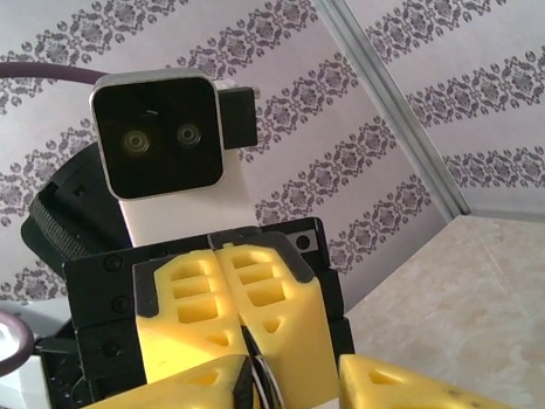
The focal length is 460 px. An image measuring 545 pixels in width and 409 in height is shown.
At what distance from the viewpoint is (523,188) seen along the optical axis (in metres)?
0.70

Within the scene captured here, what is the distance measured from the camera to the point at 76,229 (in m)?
0.23

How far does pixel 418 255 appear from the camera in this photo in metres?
0.80

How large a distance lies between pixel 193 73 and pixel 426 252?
2.320 ft

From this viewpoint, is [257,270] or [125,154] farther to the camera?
[125,154]

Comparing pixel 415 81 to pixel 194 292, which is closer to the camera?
pixel 194 292

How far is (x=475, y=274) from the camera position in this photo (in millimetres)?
649

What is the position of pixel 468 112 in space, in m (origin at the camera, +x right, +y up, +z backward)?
(0.306, 0.143, -0.703)

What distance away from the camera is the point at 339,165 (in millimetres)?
830

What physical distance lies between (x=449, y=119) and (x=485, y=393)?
0.45 m

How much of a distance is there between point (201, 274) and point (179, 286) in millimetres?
10

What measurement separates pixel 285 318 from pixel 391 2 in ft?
2.27

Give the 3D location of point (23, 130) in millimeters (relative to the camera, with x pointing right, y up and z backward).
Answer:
(-372, 111, -702)

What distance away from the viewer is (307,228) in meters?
0.20

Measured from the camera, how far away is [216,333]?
4.47 inches

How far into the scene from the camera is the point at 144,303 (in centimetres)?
12.8

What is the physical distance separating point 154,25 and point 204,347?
0.73 meters

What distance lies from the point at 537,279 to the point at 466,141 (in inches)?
10.99

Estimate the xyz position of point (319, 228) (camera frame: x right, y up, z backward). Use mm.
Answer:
(21, -10, -200)

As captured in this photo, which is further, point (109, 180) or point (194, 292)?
point (109, 180)

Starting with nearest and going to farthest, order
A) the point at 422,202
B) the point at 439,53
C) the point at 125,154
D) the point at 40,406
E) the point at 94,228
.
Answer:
the point at 125,154 < the point at 94,228 < the point at 40,406 < the point at 439,53 < the point at 422,202

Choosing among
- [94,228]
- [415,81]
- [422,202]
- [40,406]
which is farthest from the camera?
[422,202]

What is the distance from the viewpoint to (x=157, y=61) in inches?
29.30
